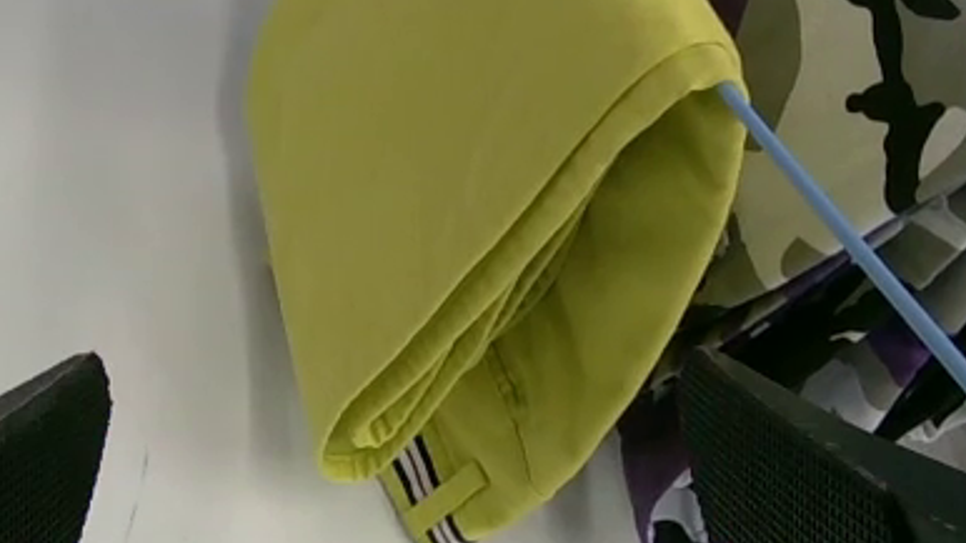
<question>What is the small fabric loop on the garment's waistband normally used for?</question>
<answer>Holding a belt in place</answer>
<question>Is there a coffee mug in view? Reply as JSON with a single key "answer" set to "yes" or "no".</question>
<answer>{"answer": "no"}</answer>
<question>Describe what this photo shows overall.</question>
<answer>A folded yellow-green garment with a belt loop and a striped band lies on a pale surface between two dark gripper fingers. A thin blue strip or rod runs from it towards the right edge. Patterned fabric, including a camouflage-style print, is bunched up on the right.</answer>
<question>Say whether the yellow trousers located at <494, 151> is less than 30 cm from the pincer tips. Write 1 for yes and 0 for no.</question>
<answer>1</answer>
